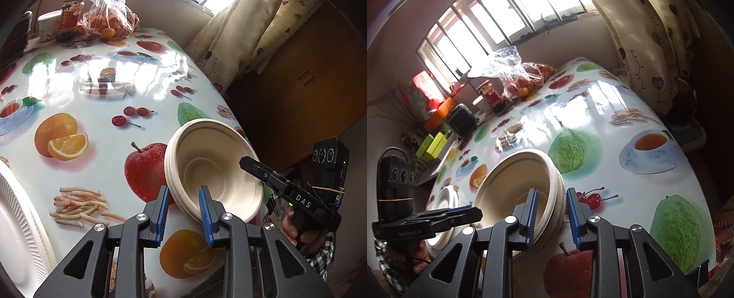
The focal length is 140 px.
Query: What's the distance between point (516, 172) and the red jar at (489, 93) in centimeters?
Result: 43
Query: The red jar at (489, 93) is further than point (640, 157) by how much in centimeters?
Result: 32
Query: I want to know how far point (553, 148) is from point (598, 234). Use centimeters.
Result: 19
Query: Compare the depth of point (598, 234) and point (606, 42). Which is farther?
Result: point (606, 42)
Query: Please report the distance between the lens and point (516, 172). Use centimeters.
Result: 19
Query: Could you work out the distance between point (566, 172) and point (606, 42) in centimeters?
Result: 68
